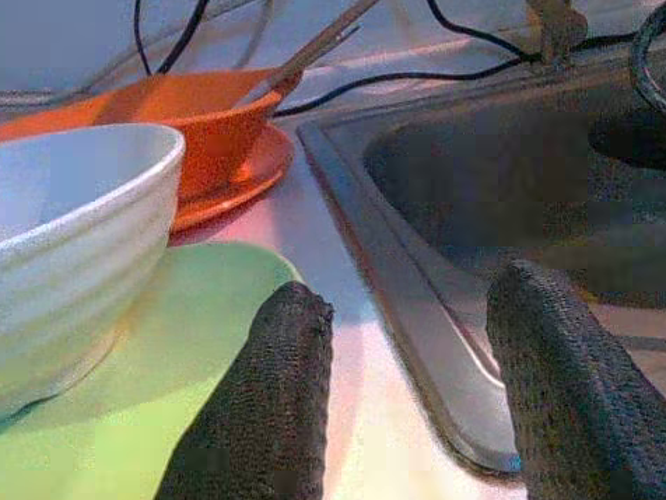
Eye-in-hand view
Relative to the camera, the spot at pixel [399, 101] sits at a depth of 519 millimetres.
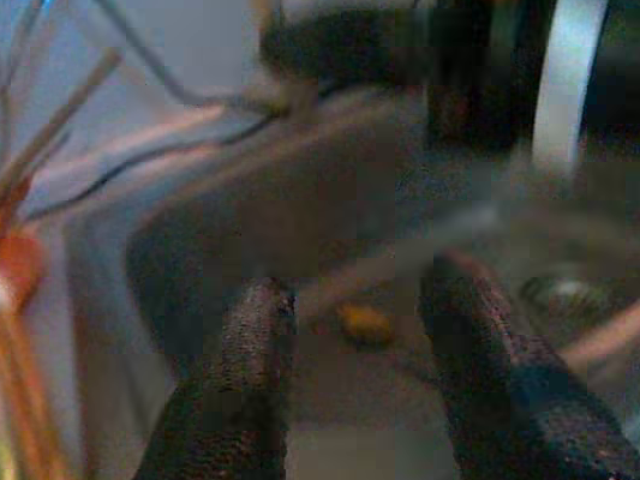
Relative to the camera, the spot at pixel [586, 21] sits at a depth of 113 millimetres.
